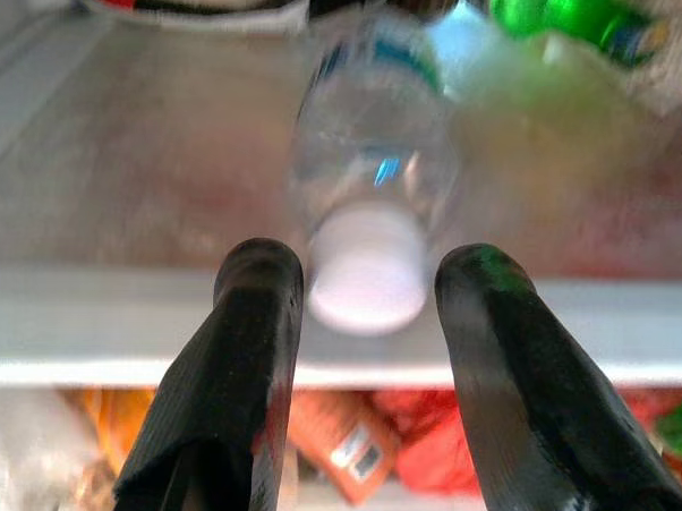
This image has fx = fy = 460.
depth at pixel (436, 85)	17.1 cm.
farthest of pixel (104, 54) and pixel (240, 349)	Pixel (104, 54).
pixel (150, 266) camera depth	13.2 cm.
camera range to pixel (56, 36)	23.9 cm.
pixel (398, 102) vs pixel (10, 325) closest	Pixel (10, 325).
